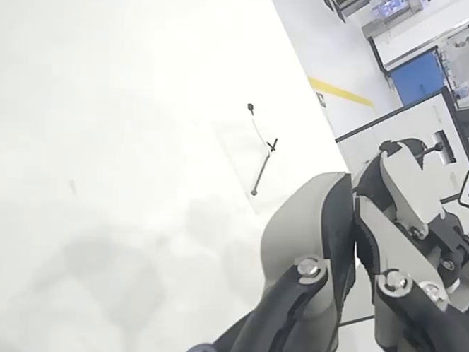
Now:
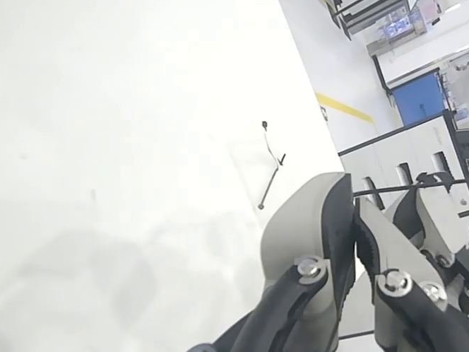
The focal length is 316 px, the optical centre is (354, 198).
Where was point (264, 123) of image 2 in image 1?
[250, 105]
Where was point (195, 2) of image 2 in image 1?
out of view
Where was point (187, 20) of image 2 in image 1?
[164, 3]
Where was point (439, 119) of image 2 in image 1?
[438, 96]
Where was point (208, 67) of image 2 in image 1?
[190, 52]
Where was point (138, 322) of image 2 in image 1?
[129, 314]
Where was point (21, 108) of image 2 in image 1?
out of view
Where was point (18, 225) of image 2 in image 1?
out of view
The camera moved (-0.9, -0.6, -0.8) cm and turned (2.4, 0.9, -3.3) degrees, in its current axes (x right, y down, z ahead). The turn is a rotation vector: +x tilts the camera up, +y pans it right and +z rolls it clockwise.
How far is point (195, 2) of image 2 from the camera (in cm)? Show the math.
Same point in image 1: out of view, so can't triangulate
Depth by eye ~ 32.6 cm
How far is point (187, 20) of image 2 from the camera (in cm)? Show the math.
Same point in image 1: (164, 3)
Lens distortion: small
Without the rotation = (164, 3) rotated by (-2.4, -0.9, 3.3) degrees = (173, 9)
Shift in x = 173 - 187 = -14 px
Pixels from centre = 173 - 354 = -181 px
Depth = (focal length * move right - pixels from centre * move ahead) / shift = (316 * (-0.9) - (-181) * (-0.8)) / (-14) = (-284.4 - 144.8) / (-14) = -429.2 / (-14) = 30.7 cm
